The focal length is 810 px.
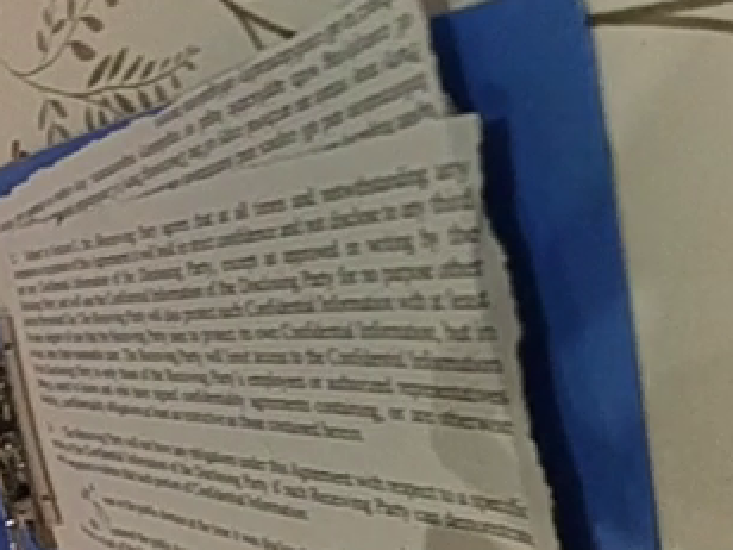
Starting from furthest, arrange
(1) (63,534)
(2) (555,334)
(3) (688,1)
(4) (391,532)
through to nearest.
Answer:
(1) (63,534) > (4) (391,532) > (2) (555,334) > (3) (688,1)

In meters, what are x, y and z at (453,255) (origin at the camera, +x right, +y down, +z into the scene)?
(0.012, -0.003, 0.114)

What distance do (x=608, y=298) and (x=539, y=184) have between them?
0.018 meters

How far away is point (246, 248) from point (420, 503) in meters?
0.054

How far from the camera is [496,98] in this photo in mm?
107

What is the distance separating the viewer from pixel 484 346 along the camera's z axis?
0.114m

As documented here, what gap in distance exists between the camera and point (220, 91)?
0.478 ft

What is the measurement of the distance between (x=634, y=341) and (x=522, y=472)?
27 mm

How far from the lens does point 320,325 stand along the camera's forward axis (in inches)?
5.40

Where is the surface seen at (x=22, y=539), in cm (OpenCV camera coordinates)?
(-12.2, 9.2, 26.0)

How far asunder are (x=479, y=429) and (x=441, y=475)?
12 millimetres

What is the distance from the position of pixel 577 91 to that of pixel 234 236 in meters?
0.074

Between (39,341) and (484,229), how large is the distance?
0.155m

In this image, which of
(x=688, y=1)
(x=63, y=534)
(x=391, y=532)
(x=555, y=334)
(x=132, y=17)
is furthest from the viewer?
(x=63, y=534)

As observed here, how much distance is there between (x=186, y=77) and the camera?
6.06 inches

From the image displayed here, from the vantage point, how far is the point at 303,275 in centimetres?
13.8

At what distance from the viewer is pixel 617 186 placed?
98 mm

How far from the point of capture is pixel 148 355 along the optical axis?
178 millimetres

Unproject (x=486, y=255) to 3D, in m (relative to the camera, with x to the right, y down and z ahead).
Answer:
(0.017, -0.003, 0.111)

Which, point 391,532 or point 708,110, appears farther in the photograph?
point 391,532

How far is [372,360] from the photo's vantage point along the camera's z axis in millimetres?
130

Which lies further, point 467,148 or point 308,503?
point 308,503

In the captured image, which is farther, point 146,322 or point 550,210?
point 146,322
